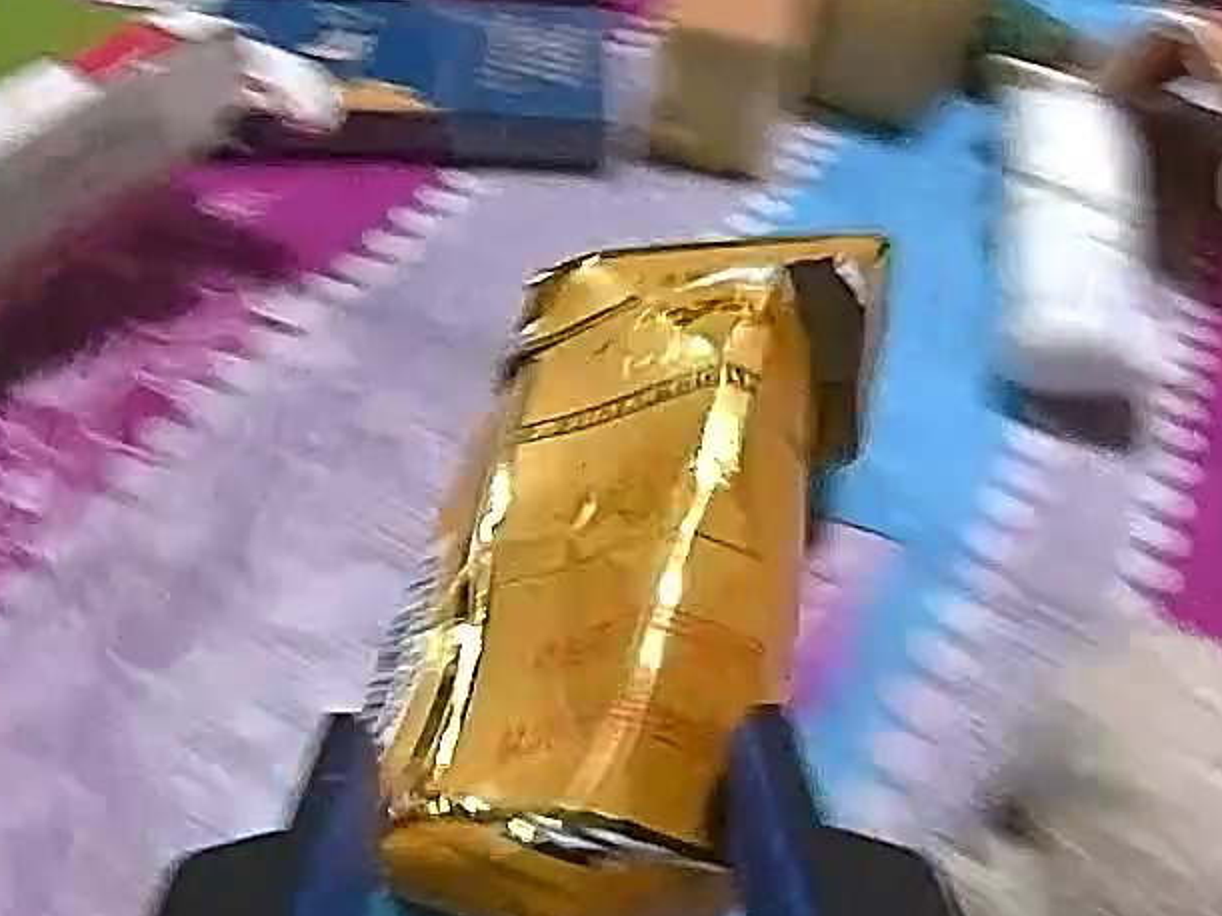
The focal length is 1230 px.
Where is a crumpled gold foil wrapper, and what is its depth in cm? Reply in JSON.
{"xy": [637, 591], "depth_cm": 13.6}
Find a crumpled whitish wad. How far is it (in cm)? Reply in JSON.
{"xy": [1157, 871], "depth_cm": 10.8}
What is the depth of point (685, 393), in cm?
15.3
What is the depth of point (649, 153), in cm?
26.6
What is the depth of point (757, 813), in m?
0.10
